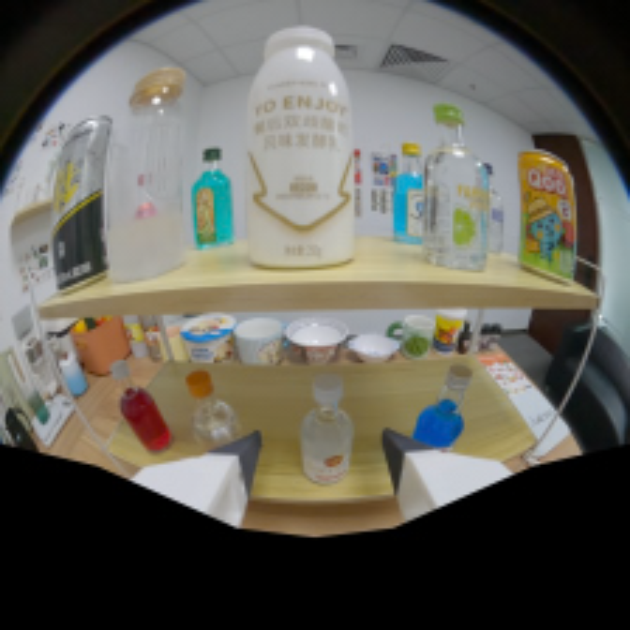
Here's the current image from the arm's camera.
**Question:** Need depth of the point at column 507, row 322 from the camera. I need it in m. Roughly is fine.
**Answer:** 2.10 m

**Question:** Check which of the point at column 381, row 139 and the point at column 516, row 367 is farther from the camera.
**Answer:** The point at column 381, row 139

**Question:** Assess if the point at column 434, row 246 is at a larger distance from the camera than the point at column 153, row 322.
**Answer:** No

